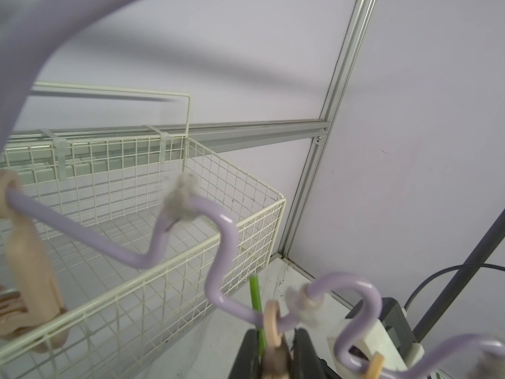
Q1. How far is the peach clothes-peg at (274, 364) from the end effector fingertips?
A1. About 20 mm straight-line.

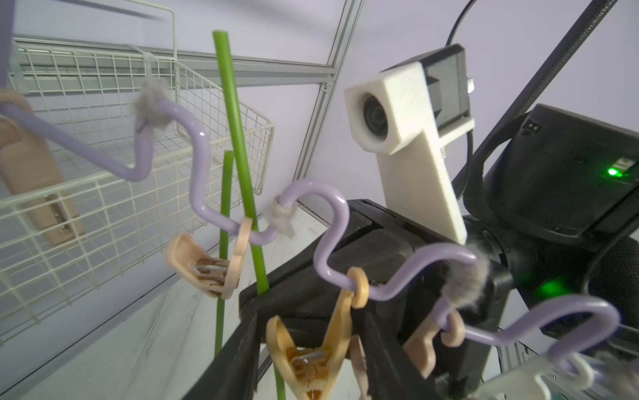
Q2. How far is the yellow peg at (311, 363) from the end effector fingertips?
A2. About 14 mm straight-line.

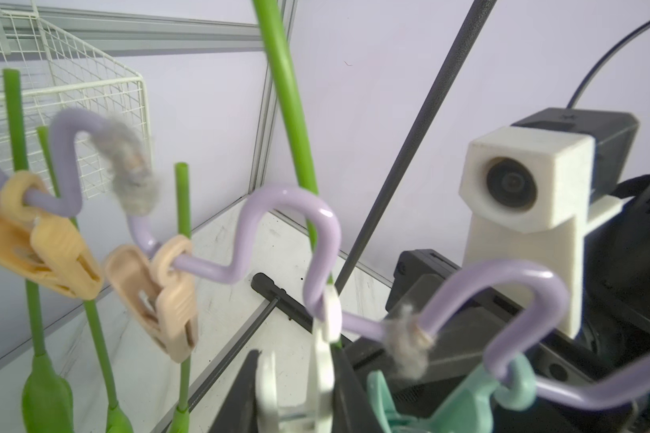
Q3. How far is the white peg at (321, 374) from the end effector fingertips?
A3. About 23 mm straight-line.

